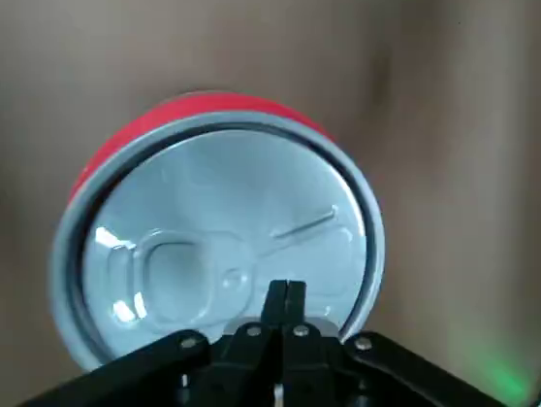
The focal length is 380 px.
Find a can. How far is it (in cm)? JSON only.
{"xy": [222, 193], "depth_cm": 19.3}
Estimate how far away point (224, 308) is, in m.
0.203
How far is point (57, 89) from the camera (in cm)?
32.9
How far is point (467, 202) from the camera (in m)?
0.484
